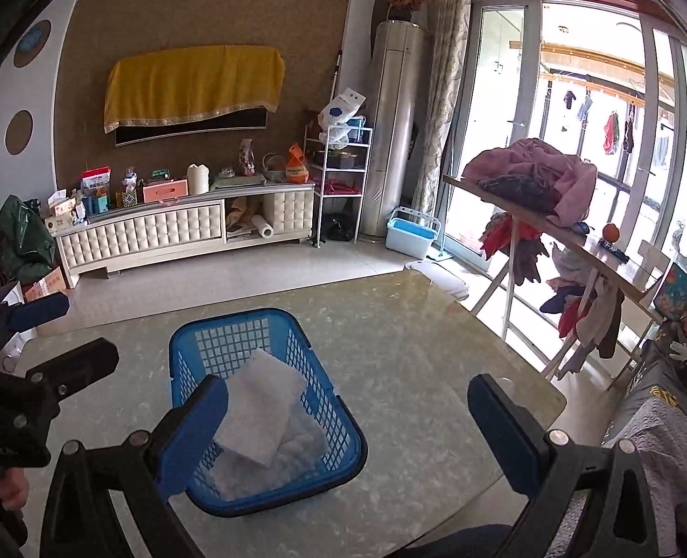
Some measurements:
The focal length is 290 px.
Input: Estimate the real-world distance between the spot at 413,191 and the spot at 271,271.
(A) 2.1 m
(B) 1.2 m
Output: B
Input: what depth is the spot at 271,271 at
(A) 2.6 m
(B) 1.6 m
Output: B
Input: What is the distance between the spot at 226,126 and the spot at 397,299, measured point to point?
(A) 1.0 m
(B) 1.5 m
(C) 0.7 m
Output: B
